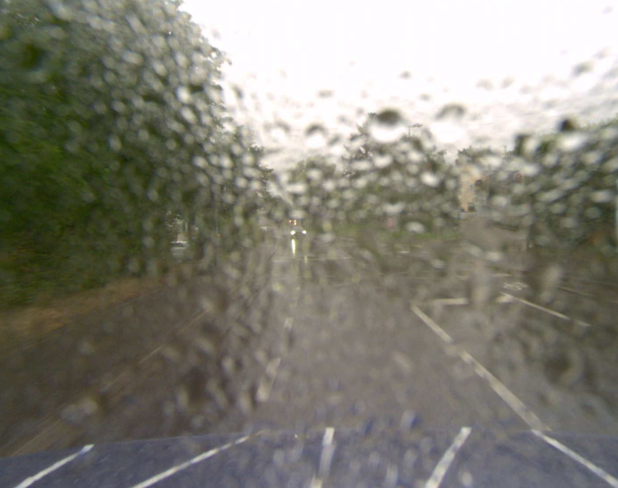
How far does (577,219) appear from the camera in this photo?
1274cm

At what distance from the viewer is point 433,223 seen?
95.1 feet

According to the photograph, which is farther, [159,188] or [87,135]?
[159,188]

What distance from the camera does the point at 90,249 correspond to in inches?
315

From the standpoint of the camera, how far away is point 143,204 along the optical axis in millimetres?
10224

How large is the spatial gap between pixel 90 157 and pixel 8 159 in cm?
204

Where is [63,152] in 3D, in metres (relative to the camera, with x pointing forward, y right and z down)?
(6.78, -3.99, -1.51)

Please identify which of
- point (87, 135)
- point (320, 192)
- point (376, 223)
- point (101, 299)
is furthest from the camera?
point (320, 192)

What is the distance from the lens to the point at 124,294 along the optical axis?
8.57 meters

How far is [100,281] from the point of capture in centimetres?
823

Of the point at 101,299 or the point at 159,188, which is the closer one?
the point at 101,299

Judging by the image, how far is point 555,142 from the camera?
43.0 feet

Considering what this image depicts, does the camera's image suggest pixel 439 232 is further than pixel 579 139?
Yes

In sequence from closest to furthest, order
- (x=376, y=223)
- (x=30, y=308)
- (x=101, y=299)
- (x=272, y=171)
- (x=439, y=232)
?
(x=30, y=308) < (x=101, y=299) < (x=439, y=232) < (x=376, y=223) < (x=272, y=171)

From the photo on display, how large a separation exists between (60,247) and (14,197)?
55.5 inches

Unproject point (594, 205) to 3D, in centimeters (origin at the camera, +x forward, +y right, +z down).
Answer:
(1184, 881, -118)

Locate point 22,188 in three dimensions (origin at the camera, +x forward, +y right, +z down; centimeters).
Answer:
(584, -398, -78)

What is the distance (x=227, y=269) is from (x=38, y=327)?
8250mm

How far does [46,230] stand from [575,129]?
15.1m

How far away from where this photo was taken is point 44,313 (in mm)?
6566

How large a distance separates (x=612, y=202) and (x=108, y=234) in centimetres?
1306

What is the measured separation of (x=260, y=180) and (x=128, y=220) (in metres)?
42.0

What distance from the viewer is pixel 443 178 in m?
28.6
